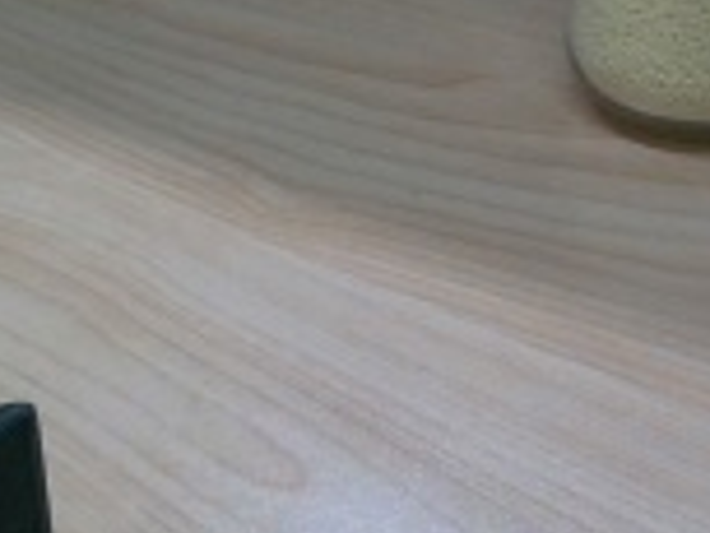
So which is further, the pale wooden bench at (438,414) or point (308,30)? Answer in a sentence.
Between the pale wooden bench at (438,414) and point (308,30), the object deeper in the scene is point (308,30).

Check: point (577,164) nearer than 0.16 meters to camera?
no

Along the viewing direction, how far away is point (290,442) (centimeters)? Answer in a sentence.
The estimated depth of point (290,442) from the camera is 14.8 centimeters.

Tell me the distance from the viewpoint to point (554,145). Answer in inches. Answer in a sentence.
From the viewpoint of this photo, point (554,145) is 8.2 inches away.

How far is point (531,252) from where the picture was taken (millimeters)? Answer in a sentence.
Looking through the camera, point (531,252) is about 179 millimeters away.

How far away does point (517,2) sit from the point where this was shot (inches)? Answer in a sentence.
The estimated depth of point (517,2) from the camera is 10.5 inches.

